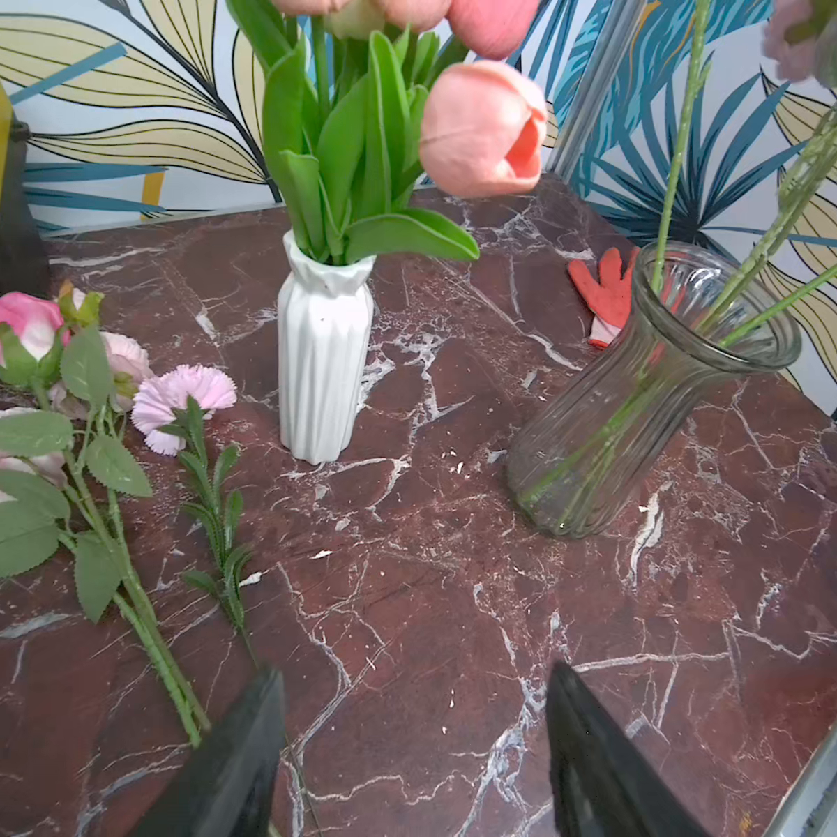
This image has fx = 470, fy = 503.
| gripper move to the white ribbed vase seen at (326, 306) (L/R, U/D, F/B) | Left: 2 inches, up: 1 inch, forward: 8 inches. |
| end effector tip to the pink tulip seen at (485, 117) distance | 5 inches. |
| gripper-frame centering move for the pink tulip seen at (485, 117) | You'd move 1 inch right and 4 inches up. |
